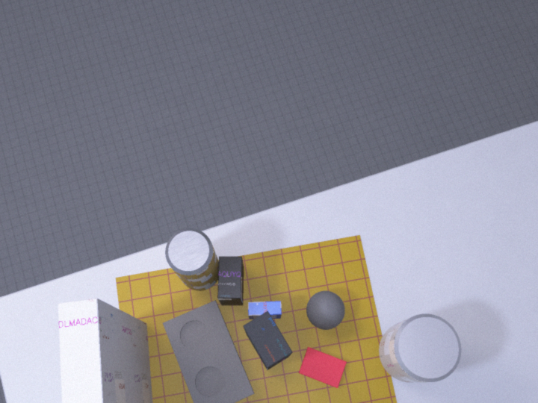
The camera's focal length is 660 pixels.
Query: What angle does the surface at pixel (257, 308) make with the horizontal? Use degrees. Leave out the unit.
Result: 0
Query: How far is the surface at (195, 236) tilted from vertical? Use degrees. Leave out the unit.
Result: 89
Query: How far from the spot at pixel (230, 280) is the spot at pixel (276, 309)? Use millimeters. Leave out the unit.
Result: 66
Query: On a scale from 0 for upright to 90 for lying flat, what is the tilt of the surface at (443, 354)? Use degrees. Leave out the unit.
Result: 90
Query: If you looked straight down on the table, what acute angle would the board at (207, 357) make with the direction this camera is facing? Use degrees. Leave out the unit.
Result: 24
